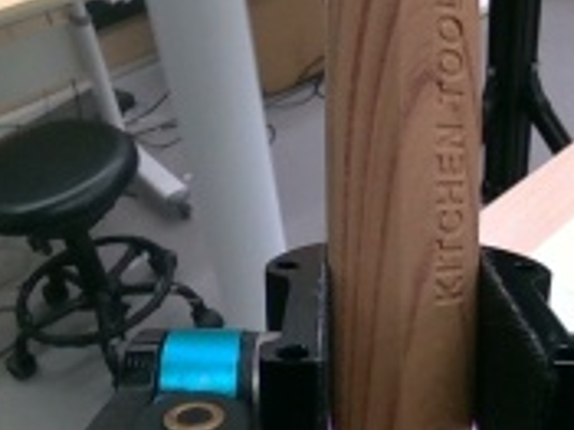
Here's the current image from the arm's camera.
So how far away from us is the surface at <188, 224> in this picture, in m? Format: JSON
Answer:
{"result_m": 1.855}
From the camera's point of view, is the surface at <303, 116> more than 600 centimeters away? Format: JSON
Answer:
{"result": false}
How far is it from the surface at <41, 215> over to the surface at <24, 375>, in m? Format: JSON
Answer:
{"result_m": 0.440}
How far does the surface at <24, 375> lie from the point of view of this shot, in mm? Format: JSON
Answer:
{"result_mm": 1466}
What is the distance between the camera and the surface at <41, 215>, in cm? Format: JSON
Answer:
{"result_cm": 120.3}
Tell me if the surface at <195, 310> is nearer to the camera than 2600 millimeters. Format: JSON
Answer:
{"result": true}
